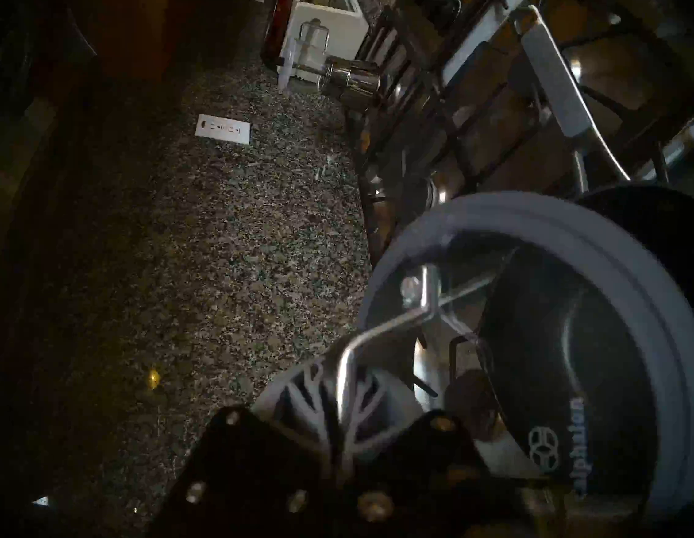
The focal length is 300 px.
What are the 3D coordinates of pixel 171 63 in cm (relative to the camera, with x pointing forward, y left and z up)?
(64.5, 43.0, 51.3)

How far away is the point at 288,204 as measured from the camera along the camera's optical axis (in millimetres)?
597

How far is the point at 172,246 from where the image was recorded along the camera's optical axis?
46.4 centimetres

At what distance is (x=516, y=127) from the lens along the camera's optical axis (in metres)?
0.288

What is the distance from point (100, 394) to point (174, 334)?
128 mm

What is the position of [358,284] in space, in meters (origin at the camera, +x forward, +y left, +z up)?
(0.580, -0.025, -0.029)

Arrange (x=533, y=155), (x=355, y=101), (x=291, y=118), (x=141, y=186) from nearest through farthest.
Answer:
(x=533, y=155)
(x=141, y=186)
(x=355, y=101)
(x=291, y=118)

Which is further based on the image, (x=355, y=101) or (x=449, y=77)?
(x=355, y=101)

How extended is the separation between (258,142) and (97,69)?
424 mm

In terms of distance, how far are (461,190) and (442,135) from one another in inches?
3.70

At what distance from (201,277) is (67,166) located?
1.087ft

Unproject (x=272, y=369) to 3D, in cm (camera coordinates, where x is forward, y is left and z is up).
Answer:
(44.5, 11.4, -15.5)

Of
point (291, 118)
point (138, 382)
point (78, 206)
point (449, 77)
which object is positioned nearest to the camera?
point (138, 382)

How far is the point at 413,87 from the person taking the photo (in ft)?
1.489

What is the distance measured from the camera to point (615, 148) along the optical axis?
7.58 inches

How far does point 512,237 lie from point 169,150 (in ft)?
2.106

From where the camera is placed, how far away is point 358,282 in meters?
0.581

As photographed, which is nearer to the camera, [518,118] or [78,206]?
[518,118]

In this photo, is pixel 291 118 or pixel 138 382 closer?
pixel 138 382

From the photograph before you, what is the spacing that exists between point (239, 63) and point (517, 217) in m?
0.917

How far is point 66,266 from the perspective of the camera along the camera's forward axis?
14.89 inches

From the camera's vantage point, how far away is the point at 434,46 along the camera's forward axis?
0.425 m

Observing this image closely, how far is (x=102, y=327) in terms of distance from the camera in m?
0.370
